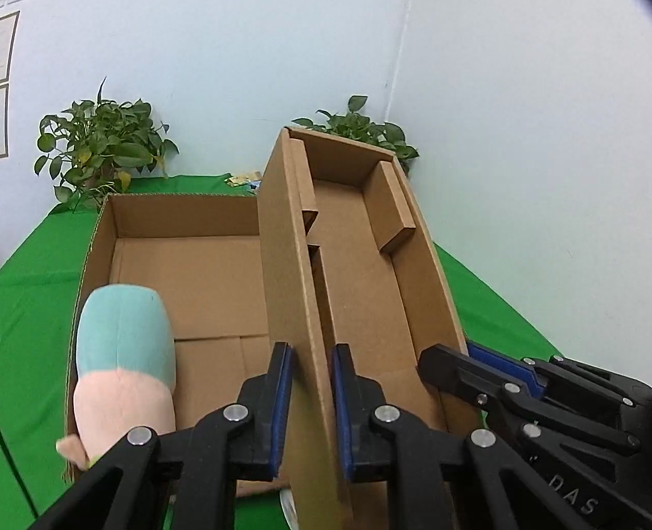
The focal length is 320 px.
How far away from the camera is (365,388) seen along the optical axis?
8.9 cm

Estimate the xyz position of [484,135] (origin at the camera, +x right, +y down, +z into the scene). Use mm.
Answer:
(462, -374, 778)

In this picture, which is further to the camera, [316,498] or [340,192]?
[340,192]

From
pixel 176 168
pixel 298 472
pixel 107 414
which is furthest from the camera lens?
pixel 176 168

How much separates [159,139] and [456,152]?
0.982m

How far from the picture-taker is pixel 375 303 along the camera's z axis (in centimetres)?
16.7

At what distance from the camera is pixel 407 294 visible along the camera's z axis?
0.562 ft

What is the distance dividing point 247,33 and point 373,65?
1.722 feet

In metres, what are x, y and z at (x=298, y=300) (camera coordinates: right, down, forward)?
(-0.011, 0.014, 0.121)

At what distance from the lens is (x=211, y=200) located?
393 millimetres

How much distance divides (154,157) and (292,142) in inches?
37.06

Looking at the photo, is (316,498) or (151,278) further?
(151,278)

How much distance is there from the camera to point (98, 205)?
70.5 centimetres

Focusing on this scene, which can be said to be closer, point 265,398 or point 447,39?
point 265,398

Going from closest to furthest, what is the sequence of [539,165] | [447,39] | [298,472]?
[298,472] < [539,165] < [447,39]

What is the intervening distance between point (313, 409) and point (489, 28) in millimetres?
1072

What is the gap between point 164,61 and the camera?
84.9 centimetres

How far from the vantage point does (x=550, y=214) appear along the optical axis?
2.007 feet

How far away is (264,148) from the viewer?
1.164 meters

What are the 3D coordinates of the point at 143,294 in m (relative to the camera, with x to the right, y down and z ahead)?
(-0.152, 0.024, 0.230)

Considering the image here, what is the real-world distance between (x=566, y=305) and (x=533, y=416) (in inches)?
27.62

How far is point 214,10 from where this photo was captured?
80.7 cm

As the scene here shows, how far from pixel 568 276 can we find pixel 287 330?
0.729 metres
